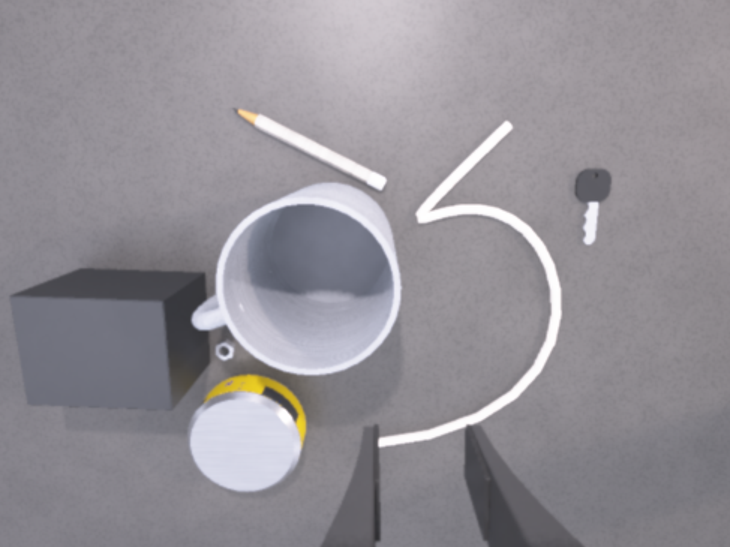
Looking through the camera, the can seen at [248, 433] is about 13.4 inches away.
In camera coordinates, the mug seen at [308, 280] has a depth of 13.4 inches.
The estimated depth of the nut seen at [225, 354] from the camera is 14.1 inches.
